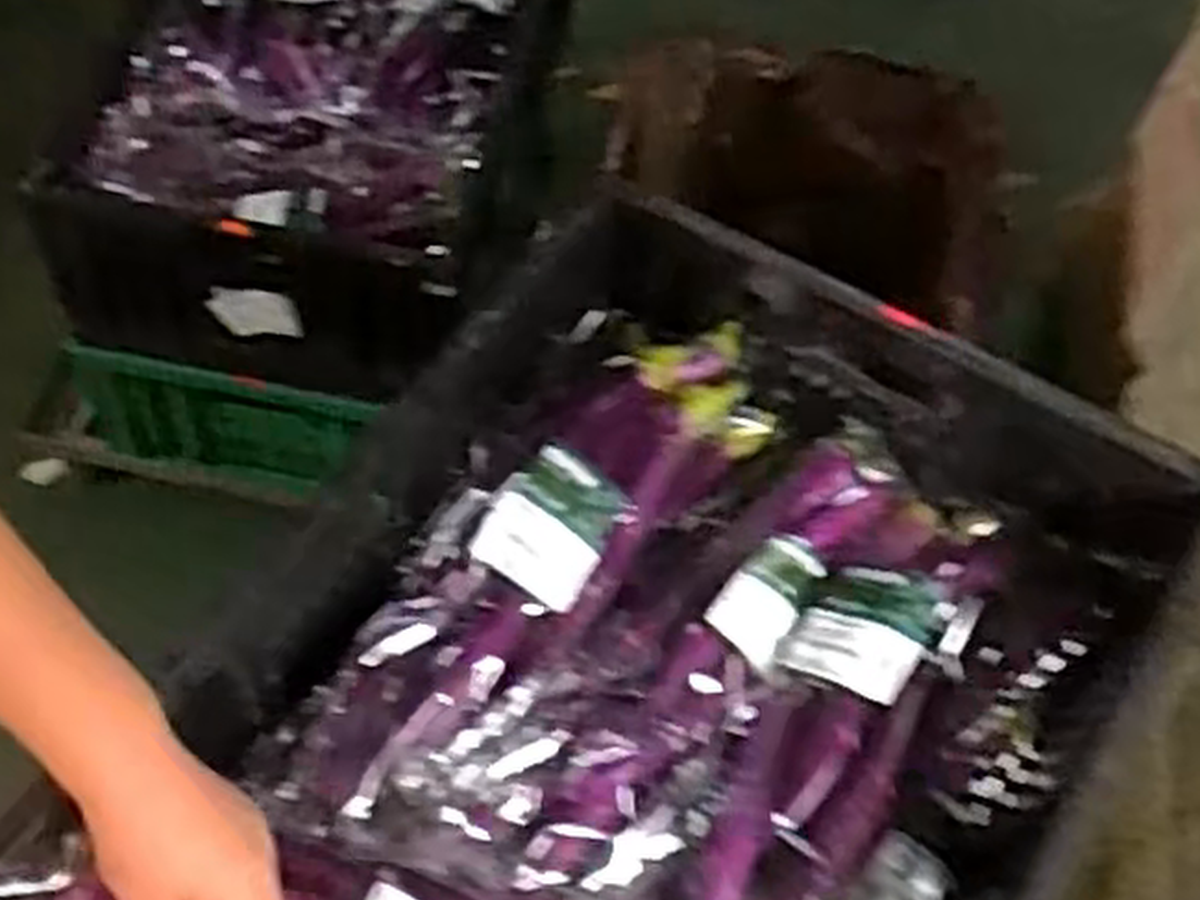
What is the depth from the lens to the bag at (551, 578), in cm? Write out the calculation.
Edge pixels: (744, 335), (271, 812)
Real size across the view ≈ 38.2 cm
Size in pixels = √((744 - 271)² + (812 - 335)²) = 672 px
Focal length ≈ 1300 px
Distance = focal length · real size / size in pixels = 1300 · 38.2 / 672 = 73.9 cm
